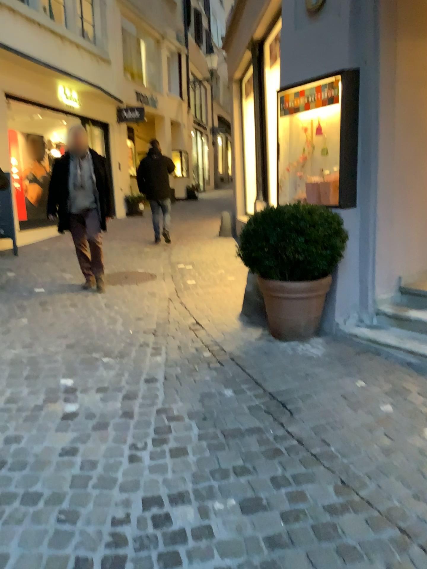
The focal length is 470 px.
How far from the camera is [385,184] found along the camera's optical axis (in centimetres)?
361

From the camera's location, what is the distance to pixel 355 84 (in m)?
3.39

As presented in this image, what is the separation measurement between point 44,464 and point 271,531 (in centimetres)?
103

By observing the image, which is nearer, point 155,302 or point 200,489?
point 200,489

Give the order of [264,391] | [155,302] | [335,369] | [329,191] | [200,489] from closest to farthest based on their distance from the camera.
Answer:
[200,489] → [264,391] → [335,369] → [329,191] → [155,302]

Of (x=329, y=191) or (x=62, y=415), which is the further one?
(x=329, y=191)

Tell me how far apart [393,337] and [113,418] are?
2.03 metres

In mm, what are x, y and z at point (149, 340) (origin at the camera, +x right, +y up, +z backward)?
(-490, -477, -3645)

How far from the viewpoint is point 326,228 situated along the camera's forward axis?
330cm

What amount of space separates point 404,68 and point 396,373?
2301mm

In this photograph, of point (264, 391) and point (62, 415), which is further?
point (264, 391)

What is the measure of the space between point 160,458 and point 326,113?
9.31 ft

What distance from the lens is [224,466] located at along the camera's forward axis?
2047mm

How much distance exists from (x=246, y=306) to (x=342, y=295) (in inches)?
36.1

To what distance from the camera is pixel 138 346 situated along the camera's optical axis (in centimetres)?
351

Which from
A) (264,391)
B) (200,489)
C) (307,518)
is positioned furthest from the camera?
(264,391)

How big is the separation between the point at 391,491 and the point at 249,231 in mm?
1904

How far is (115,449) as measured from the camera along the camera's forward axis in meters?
2.19

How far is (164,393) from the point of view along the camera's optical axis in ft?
9.04

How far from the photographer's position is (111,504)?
71.9 inches

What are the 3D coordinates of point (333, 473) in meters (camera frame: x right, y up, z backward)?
(0.51, -0.83, -2.00)

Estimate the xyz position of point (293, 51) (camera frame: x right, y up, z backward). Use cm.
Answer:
(64, 181, -376)

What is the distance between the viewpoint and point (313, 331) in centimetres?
360
